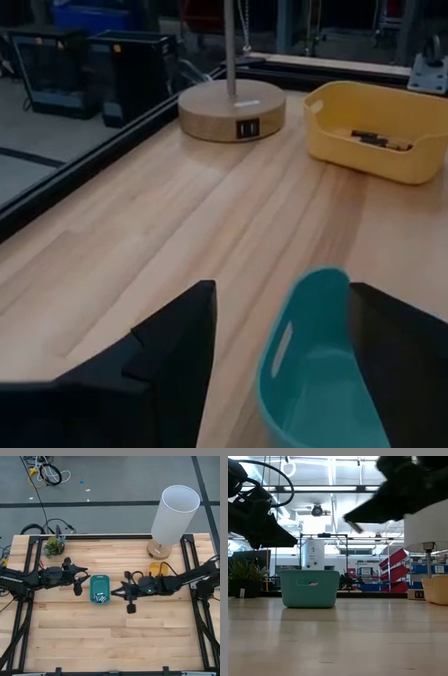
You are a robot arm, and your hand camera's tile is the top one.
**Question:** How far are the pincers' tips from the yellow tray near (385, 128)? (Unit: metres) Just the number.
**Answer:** 0.417

